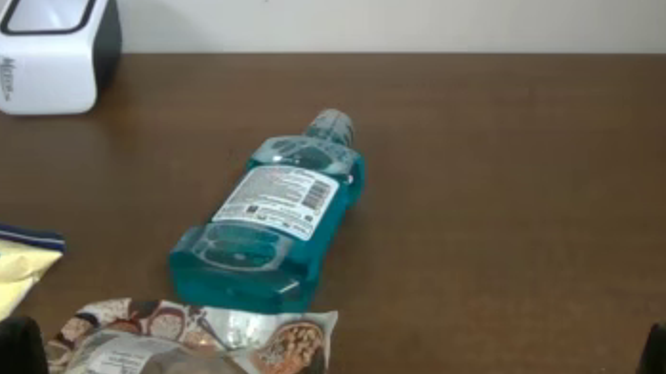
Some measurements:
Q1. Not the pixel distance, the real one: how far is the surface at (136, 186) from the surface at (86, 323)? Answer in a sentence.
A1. The actual distance between the surface at (136, 186) and the surface at (86, 323) is close to 13.5 cm.

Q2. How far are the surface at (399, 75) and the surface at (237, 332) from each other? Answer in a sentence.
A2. The surface at (237, 332) lies at a distance from the surface at (399, 75) of about 34.7 cm.

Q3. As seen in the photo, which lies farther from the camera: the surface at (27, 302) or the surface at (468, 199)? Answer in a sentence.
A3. Of the surface at (27, 302) and the surface at (468, 199), the more distant from the viewpoint is the surface at (468, 199).

